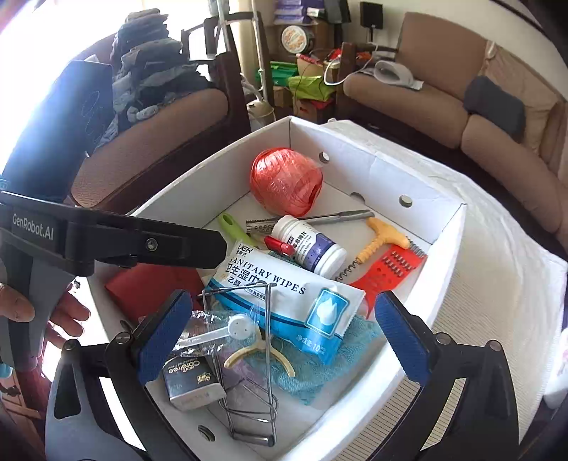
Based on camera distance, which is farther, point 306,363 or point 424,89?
point 424,89

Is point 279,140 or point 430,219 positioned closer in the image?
point 430,219

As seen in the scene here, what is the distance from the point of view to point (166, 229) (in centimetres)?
8.3

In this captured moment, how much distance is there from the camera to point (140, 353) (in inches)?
2.20

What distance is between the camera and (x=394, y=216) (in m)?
0.31

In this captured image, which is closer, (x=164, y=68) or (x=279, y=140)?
(x=279, y=140)

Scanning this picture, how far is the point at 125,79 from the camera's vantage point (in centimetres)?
58.9

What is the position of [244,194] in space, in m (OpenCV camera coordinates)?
(-0.063, -0.057, 0.358)

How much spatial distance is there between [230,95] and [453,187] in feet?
2.74

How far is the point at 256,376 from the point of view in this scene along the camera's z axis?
0.19 metres

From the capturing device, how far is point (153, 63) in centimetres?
58.8

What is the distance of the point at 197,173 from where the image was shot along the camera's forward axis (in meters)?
0.27

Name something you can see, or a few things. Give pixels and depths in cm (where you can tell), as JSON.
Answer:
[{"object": "white box", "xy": [440, 248], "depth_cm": 22.1}, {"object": "red lighter", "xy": [279, 245], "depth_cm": 26.5}, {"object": "orange twine ball", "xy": [286, 181], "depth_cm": 27.5}, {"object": "wire rack", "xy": [245, 355]}, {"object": "teal cloth", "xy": [320, 365], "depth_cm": 18.6}, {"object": "white-covered table", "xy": [497, 284]}]

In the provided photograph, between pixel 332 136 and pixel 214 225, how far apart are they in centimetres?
22.5

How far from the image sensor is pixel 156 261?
0.08 meters

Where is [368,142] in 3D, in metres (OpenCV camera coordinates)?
(0.203, -0.202, 0.458)

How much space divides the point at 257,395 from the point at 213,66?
101.5 centimetres

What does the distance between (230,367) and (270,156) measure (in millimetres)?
259
